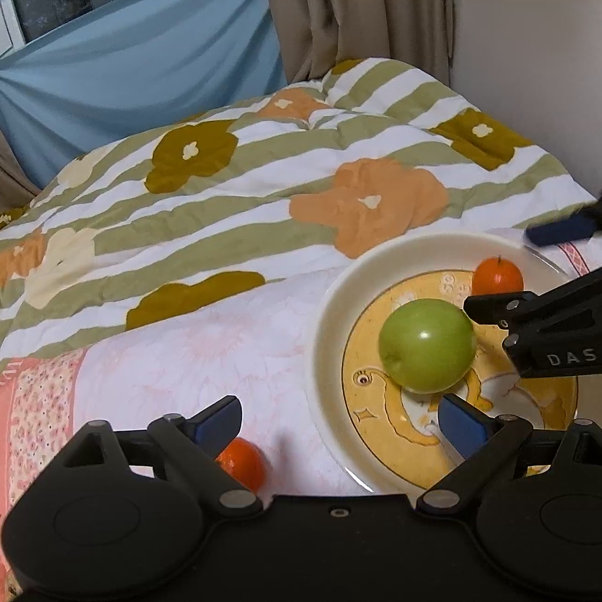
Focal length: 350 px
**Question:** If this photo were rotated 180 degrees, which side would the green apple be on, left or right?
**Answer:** Left.

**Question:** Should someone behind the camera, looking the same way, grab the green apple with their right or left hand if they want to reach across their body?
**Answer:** Left.

